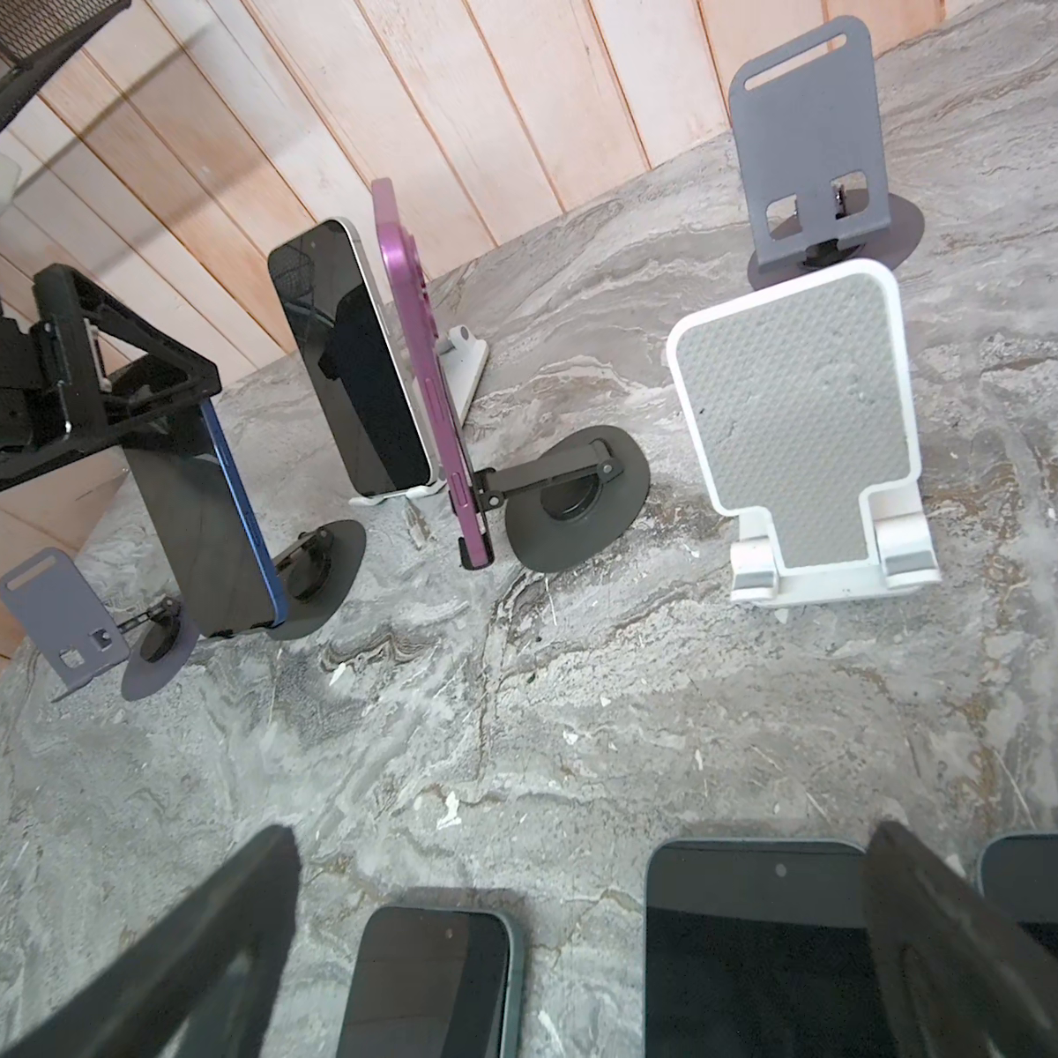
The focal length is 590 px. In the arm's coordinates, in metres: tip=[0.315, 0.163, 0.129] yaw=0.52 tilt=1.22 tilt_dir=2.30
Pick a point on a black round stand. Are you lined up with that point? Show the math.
Black round stand: at (569, 519)
Going straight down, the gripper lands at: (759, 939)
Offset right in the image ~ -0.063 m
Offset up in the image ~ 0.172 m
Image right, in the arm's axes = (cos(yaw), sin(yaw)) = (cos(0.52), sin(0.52)) = (0.868, 0.497)
Image up, in the arm's axes = (-sin(yaw), cos(yaw)) = (-0.497, 0.868)
Move = offset right * image right + offset up * image up = -0.063 * (0.868, 0.497) + 0.172 * (-0.497, 0.868) = (-0.140, 0.118) m
Goal = tip + move = (0.315, 0.163) + (-0.140, 0.118) = (0.175, 0.281) m
Length of the move = sqrt((-0.140)**2 + 0.118**2) = 0.183 m
Lined up (within 0.02 m)? 0.183 >= 0.02, so no
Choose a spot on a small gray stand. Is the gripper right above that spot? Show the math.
Small gray stand: at (805, 119)
Going straight down, the gripper lands at: (759, 939)
Offset right in the image ~ 0.096 m
Offset up in the image ~ 0.268 m
Image right, in the arm's axes = (cos(yaw), sin(yaw)) = (cos(0.52), sin(0.52)) = (0.868, 0.497)
Image up, in the arm's axes = (-sin(yaw), cos(yaw)) = (-0.497, 0.868)
Move = offset right * image right + offset up * image up = 0.096 * (0.868, 0.497) + 0.268 * (-0.497, 0.868) = (-0.050, 0.280) m
Goal = tip + move = (0.315, 0.163) + (-0.050, 0.280) = (0.265, 0.443) m
Length of the move = sqrt((-0.050)**2 + 0.280**2) = 0.284 m
Lined up (within 0.02 m)? 0.284 >= 0.02, so no
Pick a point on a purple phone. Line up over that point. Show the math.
Purple phone: at (399, 255)
Going straight down, the gripper lands at: (759, 939)
Offset right in the image ~ -0.040 m
Offset up in the image ~ 0.155 m
Image right, in the arm's axes = (cos(yaw), sin(yaw)) = (cos(0.52), sin(0.52)) = (0.868, 0.497)
Image up, in the arm's axes = (-sin(yaw), cos(yaw)) = (-0.497, 0.868)
Move = offset right * image right + offset up * image up = -0.040 * (0.868, 0.497) + 0.155 * (-0.497, 0.868) = (-0.112, 0.115) m
Goal = tip + move = (0.315, 0.163) + (-0.112, 0.115) = (0.203, 0.278) m
Length of the move = sqrt((-0.112)**2 + 0.115**2) = 0.161 m
Lined up to begin with (within 0.02 m)? 0.161 >= 0.02, so no
